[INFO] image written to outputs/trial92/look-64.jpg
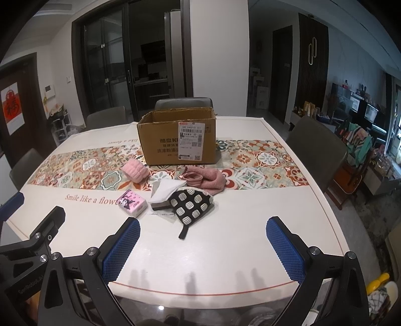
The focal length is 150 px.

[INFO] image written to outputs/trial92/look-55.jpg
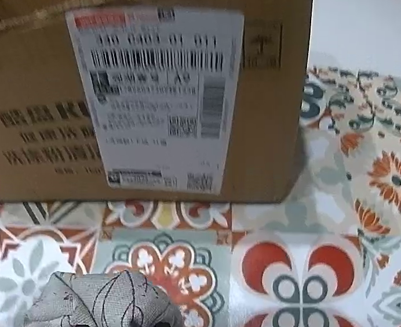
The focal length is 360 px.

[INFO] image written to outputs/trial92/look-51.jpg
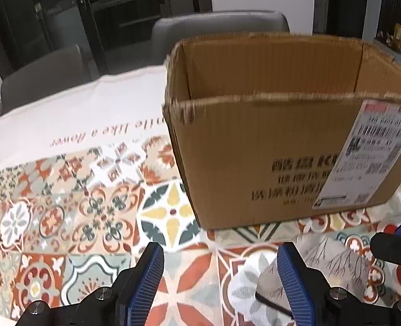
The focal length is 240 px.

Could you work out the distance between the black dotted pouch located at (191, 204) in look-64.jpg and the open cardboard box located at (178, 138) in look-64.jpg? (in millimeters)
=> 203 millimetres.
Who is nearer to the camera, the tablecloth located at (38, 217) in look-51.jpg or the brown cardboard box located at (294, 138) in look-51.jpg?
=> The brown cardboard box.
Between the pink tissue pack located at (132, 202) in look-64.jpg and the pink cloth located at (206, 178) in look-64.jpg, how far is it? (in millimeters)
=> 205 millimetres.
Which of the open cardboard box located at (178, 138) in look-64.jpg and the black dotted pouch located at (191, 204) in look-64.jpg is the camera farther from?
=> The open cardboard box.
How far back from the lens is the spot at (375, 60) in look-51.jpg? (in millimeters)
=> 213 millimetres.
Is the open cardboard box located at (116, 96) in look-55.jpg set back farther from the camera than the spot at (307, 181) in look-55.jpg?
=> No.
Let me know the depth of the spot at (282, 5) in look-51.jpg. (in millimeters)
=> 1097 millimetres.
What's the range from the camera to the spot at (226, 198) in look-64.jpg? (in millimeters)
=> 391 millimetres.
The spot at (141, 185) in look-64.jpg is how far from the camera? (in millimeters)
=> 434 millimetres.
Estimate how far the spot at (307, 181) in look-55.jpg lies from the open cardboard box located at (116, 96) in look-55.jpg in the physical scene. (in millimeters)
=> 154 millimetres.
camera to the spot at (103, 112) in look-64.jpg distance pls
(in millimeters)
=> 865 millimetres.
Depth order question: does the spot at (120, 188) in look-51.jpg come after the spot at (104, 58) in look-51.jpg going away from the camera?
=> No.
